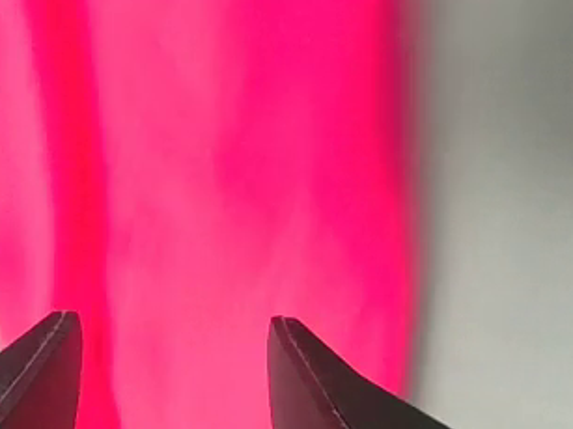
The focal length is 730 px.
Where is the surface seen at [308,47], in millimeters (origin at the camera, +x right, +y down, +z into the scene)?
(6, -48, 216)

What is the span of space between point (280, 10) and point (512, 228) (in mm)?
89

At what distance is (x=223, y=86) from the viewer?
23.4cm

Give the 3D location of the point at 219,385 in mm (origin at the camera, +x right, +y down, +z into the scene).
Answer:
(-27, 68, 288)

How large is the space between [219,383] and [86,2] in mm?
153

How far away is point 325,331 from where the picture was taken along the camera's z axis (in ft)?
0.811

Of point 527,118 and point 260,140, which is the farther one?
point 260,140

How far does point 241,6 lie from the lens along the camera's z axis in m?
0.222

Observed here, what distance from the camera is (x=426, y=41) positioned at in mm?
203

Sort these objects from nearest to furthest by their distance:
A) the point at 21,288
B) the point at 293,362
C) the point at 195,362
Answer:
the point at 293,362 < the point at 195,362 < the point at 21,288

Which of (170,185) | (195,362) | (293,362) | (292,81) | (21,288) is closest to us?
(293,362)

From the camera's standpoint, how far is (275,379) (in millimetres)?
135

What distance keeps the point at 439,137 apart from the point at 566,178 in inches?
1.33

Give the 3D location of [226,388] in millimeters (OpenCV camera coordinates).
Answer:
(-24, 69, 287)

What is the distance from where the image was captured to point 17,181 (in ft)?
1.003

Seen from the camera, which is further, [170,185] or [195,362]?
[195,362]

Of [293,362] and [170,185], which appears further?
[170,185]

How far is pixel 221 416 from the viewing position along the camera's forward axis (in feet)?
0.961

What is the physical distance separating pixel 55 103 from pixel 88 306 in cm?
9.3

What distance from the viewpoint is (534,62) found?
19.0 cm

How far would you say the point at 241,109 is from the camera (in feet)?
0.766

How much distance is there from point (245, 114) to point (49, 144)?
95 millimetres

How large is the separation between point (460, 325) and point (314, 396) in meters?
0.134
